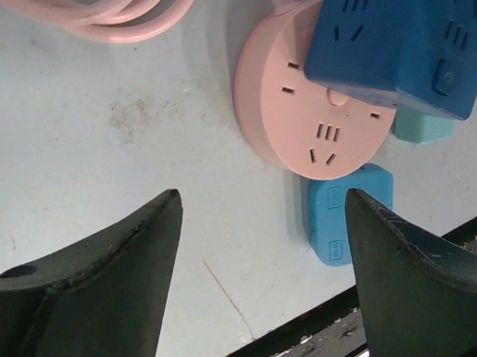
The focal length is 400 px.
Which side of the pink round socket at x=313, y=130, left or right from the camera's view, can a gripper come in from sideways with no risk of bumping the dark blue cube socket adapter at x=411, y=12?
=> Left.
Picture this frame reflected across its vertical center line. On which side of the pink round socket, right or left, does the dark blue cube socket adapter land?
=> Left.
